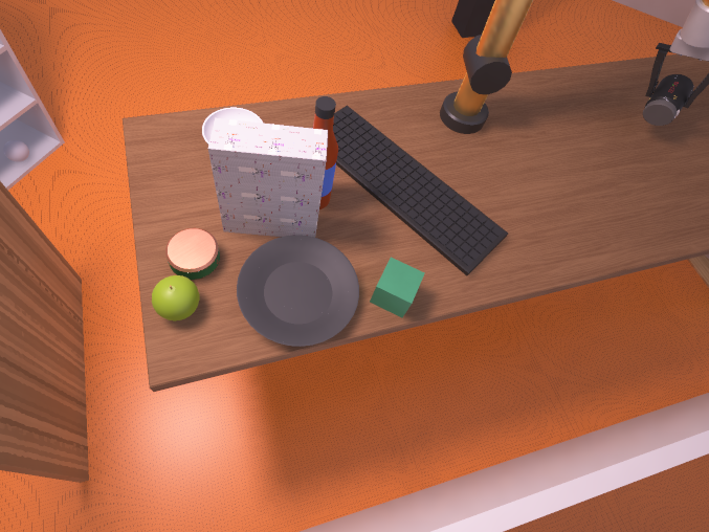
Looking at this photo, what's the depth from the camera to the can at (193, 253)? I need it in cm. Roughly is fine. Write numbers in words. seventy-four centimetres
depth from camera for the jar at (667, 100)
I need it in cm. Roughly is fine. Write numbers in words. ninety-nine centimetres
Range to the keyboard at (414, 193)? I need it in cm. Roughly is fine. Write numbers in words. eighty-nine centimetres
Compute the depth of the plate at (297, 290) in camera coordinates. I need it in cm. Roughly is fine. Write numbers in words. seventy-seven centimetres
